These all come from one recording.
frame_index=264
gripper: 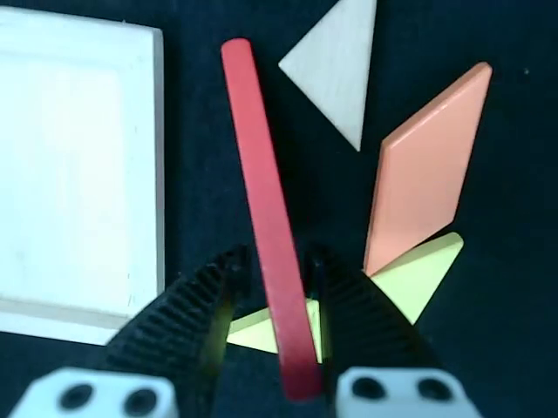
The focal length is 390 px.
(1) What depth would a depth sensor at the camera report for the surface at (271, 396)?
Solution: 0.184m
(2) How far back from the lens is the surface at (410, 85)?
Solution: 0.121m
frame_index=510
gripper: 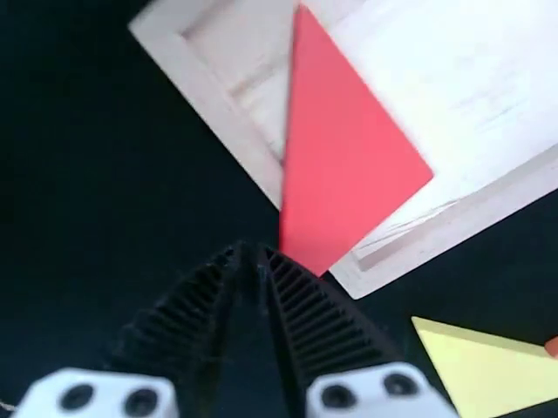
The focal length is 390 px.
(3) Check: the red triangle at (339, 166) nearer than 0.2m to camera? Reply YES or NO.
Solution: YES
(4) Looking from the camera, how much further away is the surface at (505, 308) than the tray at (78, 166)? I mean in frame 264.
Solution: 0.024m
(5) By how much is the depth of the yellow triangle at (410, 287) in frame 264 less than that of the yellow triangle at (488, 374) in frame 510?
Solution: 0.037m
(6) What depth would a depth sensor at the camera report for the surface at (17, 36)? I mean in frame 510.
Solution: 0.122m
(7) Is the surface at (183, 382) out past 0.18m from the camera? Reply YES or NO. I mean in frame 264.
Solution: NO
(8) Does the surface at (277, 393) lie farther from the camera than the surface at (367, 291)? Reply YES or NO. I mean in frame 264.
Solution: YES
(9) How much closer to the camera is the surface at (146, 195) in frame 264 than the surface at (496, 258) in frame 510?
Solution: 0.025m
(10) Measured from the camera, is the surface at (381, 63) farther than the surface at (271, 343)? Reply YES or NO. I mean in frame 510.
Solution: NO
